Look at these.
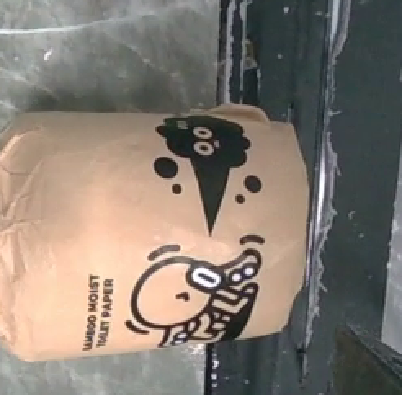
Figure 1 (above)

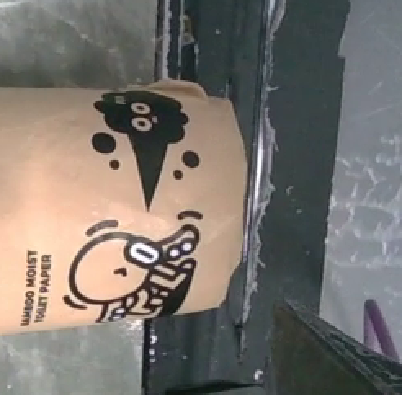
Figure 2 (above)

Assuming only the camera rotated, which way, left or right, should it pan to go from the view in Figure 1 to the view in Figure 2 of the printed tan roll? Right.
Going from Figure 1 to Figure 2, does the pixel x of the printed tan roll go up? No.
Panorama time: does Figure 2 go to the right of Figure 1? Yes.
